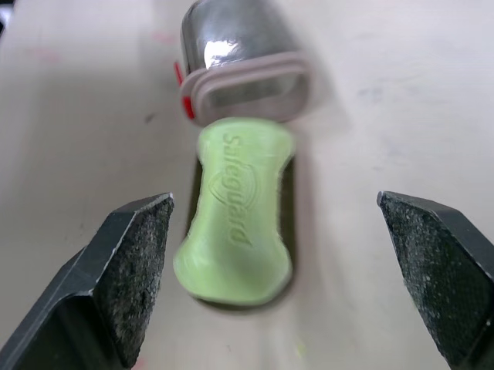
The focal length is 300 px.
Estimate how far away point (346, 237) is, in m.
0.15
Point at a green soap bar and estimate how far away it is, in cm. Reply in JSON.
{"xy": [232, 260], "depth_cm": 12.2}
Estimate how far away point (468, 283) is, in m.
0.06
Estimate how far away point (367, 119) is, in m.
0.19
